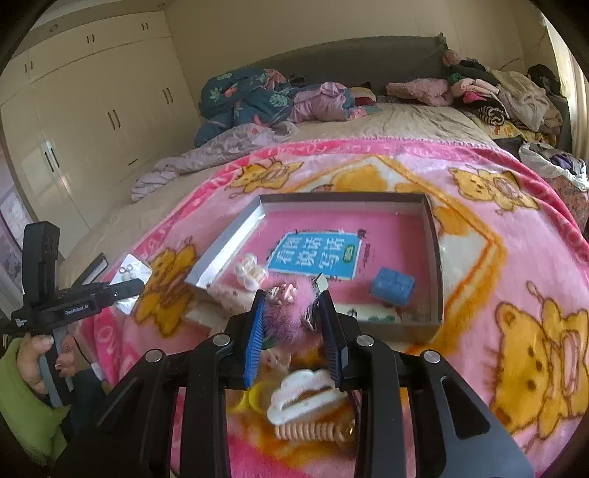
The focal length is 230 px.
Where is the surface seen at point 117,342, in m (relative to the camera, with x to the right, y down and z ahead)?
(-0.301, 0.172, 0.272)

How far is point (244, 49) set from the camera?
1.743 meters

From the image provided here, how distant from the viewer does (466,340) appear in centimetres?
15.6

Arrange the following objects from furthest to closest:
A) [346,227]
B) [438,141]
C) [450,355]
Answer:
[438,141] > [346,227] > [450,355]

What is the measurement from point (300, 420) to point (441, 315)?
15.5 centimetres

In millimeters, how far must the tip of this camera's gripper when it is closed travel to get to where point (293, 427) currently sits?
129

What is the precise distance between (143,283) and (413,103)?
171.7 cm

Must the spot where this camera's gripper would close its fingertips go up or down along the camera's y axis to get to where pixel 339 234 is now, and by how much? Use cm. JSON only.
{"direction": "up", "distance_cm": 4.7}

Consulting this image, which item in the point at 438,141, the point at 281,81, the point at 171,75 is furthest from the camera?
the point at 171,75

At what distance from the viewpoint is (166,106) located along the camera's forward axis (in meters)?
2.034

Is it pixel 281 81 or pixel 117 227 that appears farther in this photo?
pixel 281 81

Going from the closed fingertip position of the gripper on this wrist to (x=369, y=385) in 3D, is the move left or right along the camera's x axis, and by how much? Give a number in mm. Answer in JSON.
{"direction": "right", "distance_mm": 22}

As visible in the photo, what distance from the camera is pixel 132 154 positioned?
5.893 ft

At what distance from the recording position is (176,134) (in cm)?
226.9

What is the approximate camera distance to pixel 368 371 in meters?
0.062

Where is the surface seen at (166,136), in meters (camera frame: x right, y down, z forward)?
(-1.482, -1.230, 2.149)

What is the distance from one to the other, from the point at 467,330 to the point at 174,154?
9.513 ft

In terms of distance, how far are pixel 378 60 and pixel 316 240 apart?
1889 mm

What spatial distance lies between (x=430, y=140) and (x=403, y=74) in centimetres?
130.7

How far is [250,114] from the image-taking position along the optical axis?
114.5cm

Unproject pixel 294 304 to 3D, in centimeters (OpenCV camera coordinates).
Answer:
(0.1, 3.4, 11.9)

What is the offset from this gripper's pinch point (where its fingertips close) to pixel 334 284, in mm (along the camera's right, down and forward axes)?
(49, 14, 136)

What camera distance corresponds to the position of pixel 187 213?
1.756ft

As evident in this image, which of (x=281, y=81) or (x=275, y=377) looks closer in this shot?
(x=275, y=377)

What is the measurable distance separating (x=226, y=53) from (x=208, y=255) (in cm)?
269.7

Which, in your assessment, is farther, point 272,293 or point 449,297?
point 449,297

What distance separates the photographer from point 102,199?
156.6 centimetres
